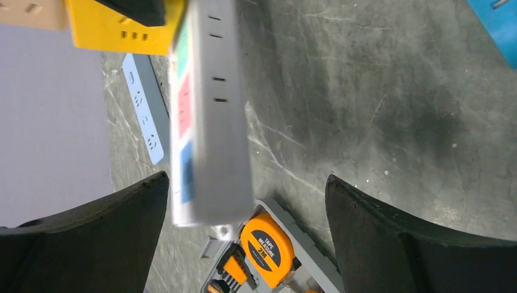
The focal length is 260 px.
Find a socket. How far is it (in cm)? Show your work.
Location: (137, 67)
Edges: (135, 111), (163, 102)
Size in pixels = √((163 − 135)² + (111 − 102)²) = 29 px
Physical size ≈ 4.5 cm
Distance = focal length × physical size ÷ size in pixels = 260 × 4.5 ÷ 29 = 40.3 cm
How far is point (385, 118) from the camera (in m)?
0.18
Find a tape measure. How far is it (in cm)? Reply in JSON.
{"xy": [266, 243], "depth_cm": 24.2}
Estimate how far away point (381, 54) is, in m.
0.18
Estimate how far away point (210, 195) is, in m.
0.13
